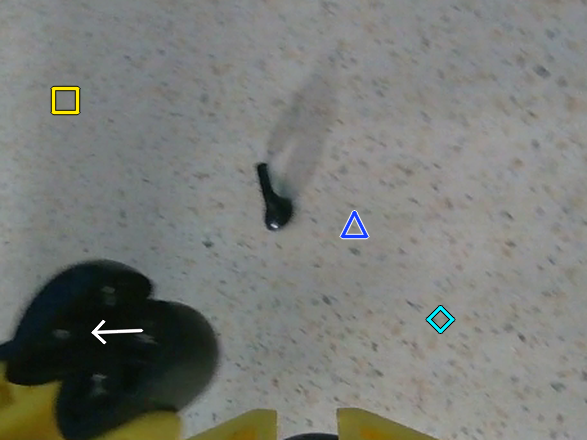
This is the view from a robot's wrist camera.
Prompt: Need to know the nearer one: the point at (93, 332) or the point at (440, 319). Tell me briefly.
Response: It looks like the point at (93, 332) is nearer.

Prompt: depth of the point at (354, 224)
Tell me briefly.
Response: 0.218 m or so.

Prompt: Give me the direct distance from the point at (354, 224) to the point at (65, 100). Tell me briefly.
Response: I get 0.206 m.

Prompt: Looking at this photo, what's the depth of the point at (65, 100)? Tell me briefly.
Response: Looks like 0.313 m.

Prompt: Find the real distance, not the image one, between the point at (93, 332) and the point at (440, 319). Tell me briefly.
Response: About 0.131 m.

